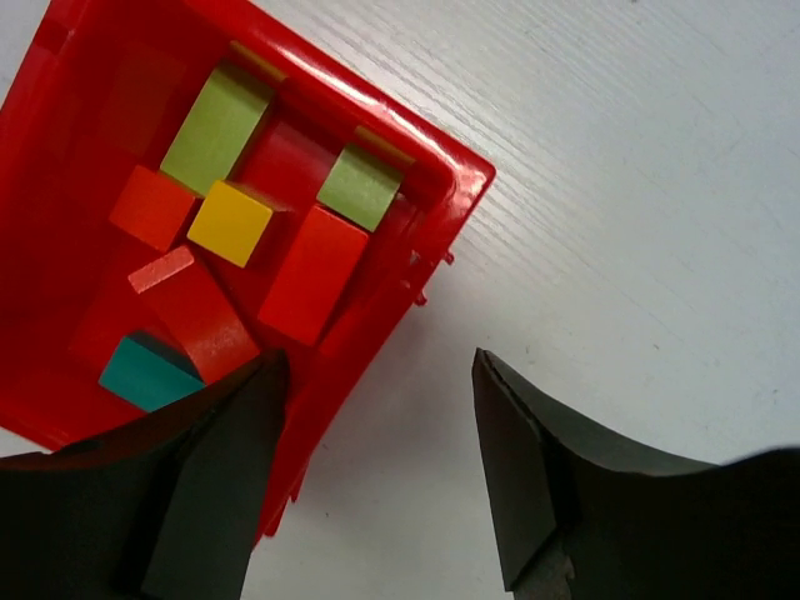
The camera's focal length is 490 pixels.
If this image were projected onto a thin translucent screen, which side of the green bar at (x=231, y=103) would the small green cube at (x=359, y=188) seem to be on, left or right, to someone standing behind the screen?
left
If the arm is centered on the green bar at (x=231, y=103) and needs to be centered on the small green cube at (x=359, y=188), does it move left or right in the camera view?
right
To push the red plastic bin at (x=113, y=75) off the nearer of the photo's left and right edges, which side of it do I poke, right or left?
right
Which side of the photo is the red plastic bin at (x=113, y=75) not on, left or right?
right
